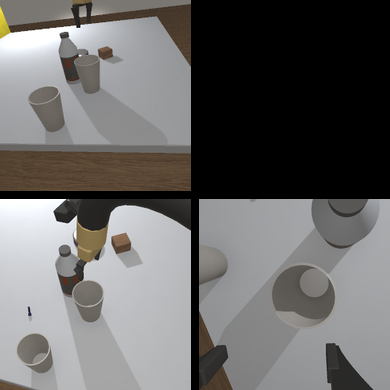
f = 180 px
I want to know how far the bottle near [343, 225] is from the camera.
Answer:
14.8 centimetres.
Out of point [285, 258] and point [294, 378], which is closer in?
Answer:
Point [285, 258].
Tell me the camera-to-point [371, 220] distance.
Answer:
15.4 centimetres.
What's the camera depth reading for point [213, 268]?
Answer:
30.4 centimetres.
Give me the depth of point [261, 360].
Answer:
38.1 centimetres.
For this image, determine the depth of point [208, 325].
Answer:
39.0 centimetres.
